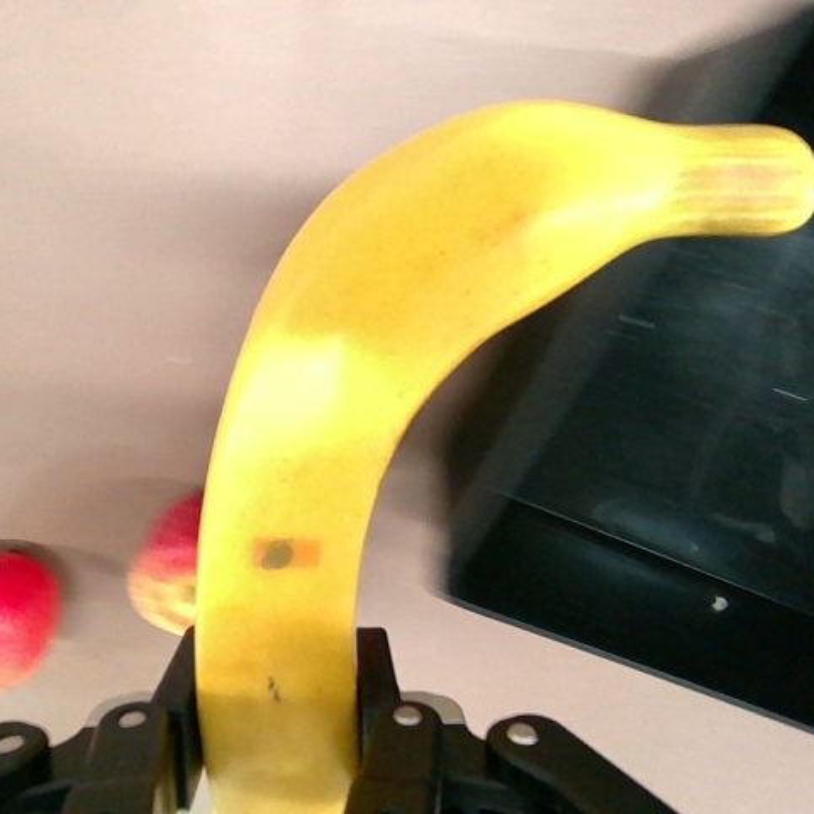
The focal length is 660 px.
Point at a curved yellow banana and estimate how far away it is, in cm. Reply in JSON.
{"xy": [502, 204], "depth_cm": 9.7}
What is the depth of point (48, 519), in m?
0.39
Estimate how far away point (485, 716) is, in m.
0.45
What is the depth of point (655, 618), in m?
0.33
